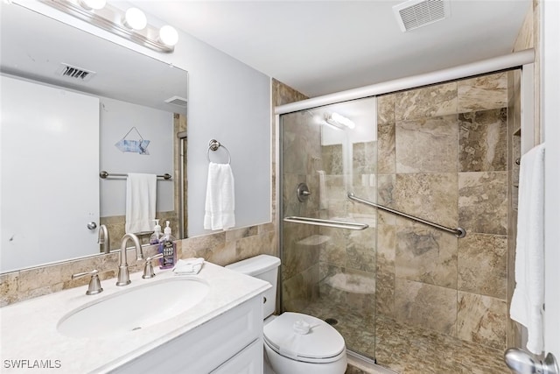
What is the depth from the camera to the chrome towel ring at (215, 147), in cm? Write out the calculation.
Edge pixels: (210, 139), (230, 162)
Real size across the view ≈ 19.3 cm
Apparent size = sqrt((230 - 210)^2 + (162 - 139)^2) = 30 px
Focal length ≈ 250 px
Distance = focal length * real size / apparent size = 250 * 19.3 / 30 = 160.8 cm
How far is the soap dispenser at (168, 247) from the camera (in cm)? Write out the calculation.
Edge pixels: (166, 220), (168, 268)
Real size across the view ≈ 24.7 cm
Apparent size = sqrt((168 - 166)^2 + (268 - 220)^2) = 48 px
Distance = focal length * real size / apparent size = 250 * 24.7 / 48 = 128.6 cm
